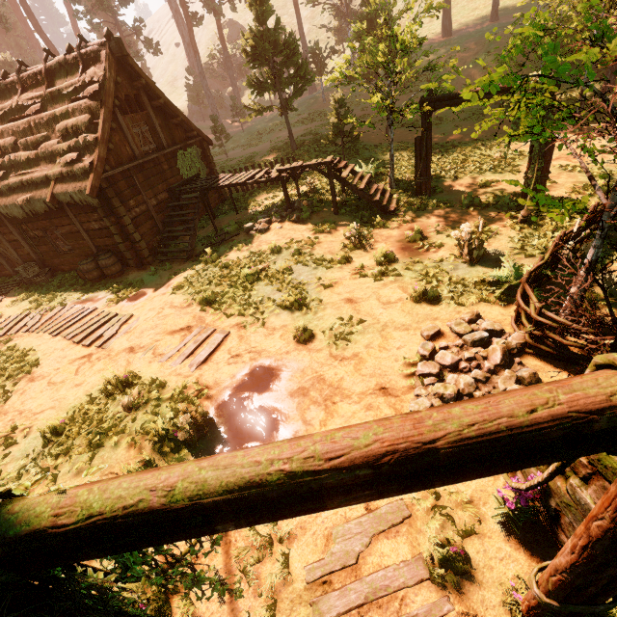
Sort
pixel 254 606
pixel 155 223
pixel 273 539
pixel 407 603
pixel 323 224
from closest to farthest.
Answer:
pixel 407 603
pixel 254 606
pixel 273 539
pixel 323 224
pixel 155 223

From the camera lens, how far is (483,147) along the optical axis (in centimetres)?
1625

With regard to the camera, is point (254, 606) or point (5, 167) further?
point (5, 167)

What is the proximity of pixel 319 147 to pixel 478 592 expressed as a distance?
73.4 feet

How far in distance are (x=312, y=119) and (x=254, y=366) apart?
3205cm

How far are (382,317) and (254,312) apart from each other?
11.3 feet

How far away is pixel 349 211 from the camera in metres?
12.6

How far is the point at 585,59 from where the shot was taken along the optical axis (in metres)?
3.11

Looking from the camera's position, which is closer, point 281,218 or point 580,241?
point 580,241

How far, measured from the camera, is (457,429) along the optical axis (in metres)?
1.24

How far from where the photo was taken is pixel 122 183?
1266 cm

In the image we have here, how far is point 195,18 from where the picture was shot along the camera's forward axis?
3306 centimetres

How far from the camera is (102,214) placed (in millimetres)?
12016

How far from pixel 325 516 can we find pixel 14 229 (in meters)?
18.0

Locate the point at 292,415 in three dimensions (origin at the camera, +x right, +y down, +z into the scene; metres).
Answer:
(-0.29, 1.97, 5.72)

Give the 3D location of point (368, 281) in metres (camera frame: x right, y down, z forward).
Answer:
(1.71, -0.78, 8.73)

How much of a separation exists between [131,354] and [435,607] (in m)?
7.99

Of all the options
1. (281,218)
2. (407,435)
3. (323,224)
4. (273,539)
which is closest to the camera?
(407,435)

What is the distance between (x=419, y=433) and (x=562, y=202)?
4127 millimetres

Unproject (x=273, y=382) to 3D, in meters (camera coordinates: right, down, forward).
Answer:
(-0.73, 1.54, 6.44)

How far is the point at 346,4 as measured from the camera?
112 feet

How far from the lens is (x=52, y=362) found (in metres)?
8.92

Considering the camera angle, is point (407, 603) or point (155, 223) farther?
point (155, 223)
